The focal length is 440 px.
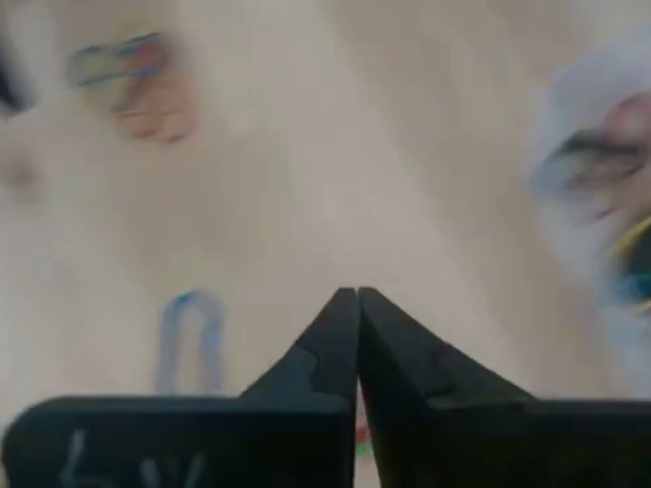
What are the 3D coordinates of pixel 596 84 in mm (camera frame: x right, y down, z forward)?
(167, -99, 277)

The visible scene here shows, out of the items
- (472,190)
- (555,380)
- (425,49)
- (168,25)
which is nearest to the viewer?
(555,380)

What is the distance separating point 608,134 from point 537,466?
290 millimetres

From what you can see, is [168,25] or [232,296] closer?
[232,296]

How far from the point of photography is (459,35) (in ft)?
0.96

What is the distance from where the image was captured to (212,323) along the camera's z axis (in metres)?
0.28

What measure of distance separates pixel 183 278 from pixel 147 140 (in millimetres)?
104

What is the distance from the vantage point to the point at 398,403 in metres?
0.07

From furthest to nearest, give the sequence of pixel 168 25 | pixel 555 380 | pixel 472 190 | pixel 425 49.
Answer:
pixel 168 25
pixel 425 49
pixel 472 190
pixel 555 380

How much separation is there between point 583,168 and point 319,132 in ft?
0.53

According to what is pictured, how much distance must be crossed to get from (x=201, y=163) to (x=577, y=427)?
0.29 meters

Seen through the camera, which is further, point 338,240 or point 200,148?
point 200,148

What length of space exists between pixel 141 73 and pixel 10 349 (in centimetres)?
21.3

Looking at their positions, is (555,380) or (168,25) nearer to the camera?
(555,380)

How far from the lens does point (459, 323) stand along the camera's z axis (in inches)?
10.20

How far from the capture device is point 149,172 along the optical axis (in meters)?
0.30

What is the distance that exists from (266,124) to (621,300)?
238 millimetres

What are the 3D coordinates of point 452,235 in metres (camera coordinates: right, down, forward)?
(0.076, -0.005, 0.269)

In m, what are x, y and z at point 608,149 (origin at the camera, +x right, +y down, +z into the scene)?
(0.168, -0.056, 0.268)

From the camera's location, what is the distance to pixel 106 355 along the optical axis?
0.917 feet

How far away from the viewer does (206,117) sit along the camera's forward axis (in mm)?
303

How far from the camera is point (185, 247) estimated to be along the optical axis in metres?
0.29

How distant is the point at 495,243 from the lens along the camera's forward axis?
0.27 metres
